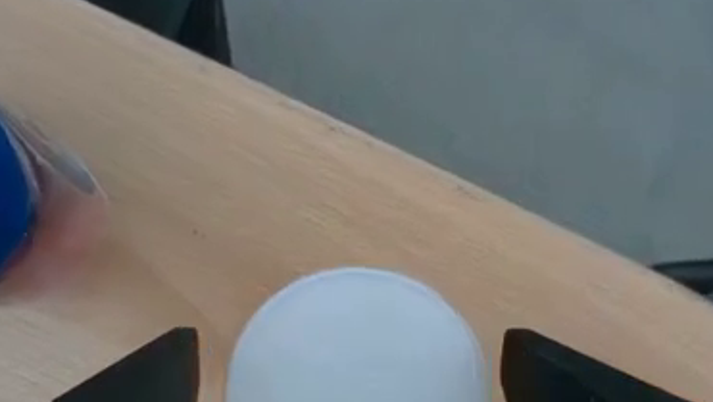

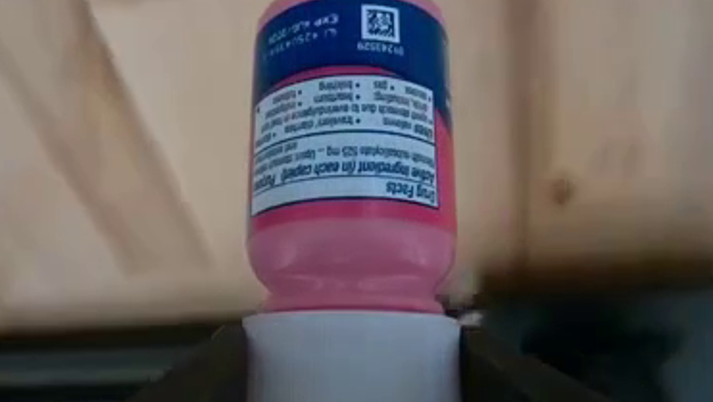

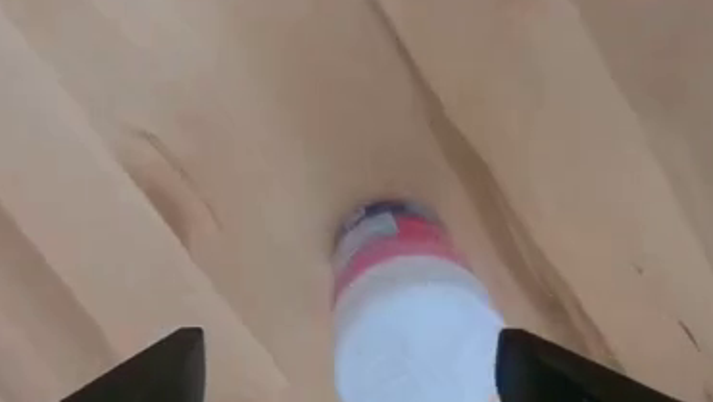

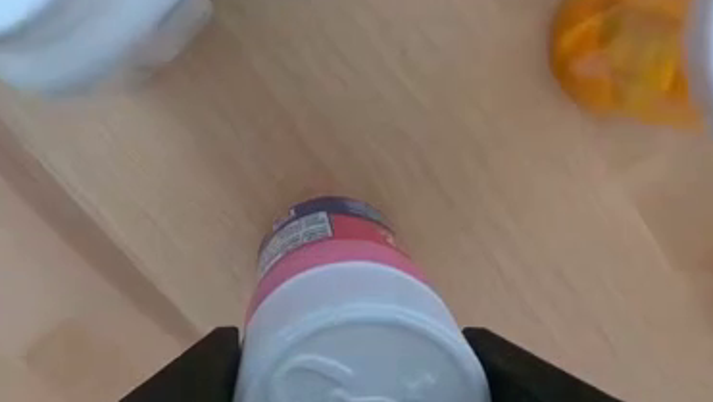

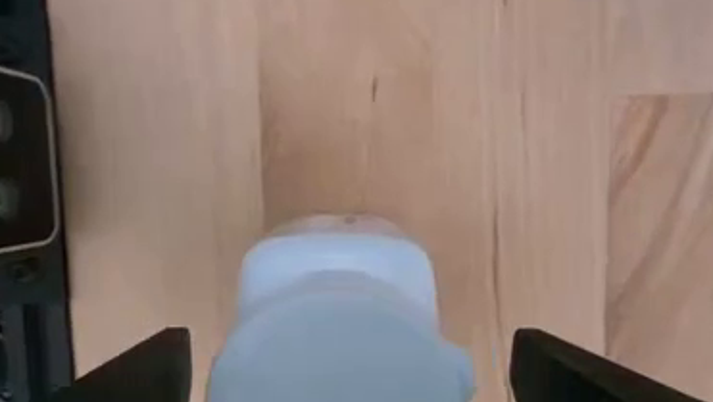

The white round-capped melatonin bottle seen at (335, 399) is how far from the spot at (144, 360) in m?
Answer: 0.028 m
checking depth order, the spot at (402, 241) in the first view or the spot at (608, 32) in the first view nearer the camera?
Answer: the spot at (402, 241) in the first view
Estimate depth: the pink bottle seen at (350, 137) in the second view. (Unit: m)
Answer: 0.100 m
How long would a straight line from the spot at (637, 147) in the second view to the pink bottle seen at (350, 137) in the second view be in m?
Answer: 0.167 m
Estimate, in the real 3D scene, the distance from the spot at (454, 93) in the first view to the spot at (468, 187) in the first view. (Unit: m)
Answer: 0.968 m
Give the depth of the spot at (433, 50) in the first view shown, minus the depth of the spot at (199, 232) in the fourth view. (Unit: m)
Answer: 0.971 m
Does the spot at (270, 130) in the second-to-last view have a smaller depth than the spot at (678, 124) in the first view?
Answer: yes
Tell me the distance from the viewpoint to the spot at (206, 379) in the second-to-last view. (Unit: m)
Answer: 0.079 m
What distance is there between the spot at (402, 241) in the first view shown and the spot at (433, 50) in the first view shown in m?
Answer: 1.000 m
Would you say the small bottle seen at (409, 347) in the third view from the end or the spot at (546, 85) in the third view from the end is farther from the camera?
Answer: the spot at (546, 85) in the third view from the end
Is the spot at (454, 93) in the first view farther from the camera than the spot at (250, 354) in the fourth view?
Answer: yes
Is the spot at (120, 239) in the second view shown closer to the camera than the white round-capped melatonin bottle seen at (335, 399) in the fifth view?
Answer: no
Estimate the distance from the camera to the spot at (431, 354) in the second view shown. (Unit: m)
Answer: 0.096 m
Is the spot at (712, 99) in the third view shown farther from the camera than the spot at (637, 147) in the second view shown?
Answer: no
